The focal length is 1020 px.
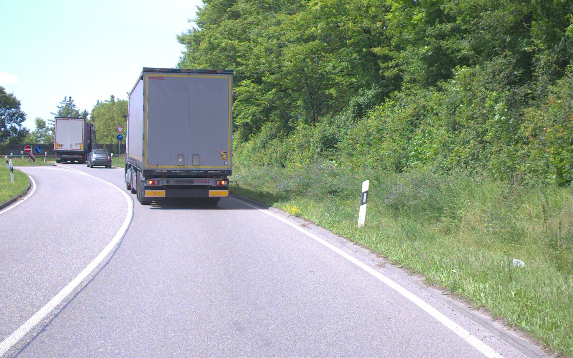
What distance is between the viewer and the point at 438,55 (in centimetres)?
2991

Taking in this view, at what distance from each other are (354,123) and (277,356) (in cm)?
2987

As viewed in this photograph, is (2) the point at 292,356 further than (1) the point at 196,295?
No

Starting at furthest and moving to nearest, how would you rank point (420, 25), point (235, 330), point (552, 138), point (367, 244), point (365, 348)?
point (420, 25)
point (552, 138)
point (367, 244)
point (235, 330)
point (365, 348)

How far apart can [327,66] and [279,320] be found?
35.7 m

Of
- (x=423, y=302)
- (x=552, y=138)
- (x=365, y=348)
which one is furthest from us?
(x=552, y=138)

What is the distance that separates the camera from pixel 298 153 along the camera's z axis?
1832 inches

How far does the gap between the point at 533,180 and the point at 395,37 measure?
16417 mm

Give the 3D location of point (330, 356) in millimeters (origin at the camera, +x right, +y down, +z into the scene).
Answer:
(354, 1386, 7872)

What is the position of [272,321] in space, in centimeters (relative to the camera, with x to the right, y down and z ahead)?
(-11, 135, 954)

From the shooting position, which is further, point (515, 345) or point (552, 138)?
point (552, 138)

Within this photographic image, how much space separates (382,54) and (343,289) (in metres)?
28.4

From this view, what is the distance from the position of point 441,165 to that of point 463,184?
16.8 ft

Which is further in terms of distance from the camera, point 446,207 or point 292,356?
point 446,207

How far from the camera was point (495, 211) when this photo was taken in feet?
55.1

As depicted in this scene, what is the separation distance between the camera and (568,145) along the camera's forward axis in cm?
1803

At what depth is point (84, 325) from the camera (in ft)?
30.3

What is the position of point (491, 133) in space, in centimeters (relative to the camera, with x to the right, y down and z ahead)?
(470, -94, 2319)

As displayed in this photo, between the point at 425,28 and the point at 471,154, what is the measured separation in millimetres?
7816

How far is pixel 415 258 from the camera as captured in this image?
529 inches

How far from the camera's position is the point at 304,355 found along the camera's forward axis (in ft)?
26.0

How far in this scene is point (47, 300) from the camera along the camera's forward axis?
35.5 ft

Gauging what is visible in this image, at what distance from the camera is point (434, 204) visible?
70.8ft
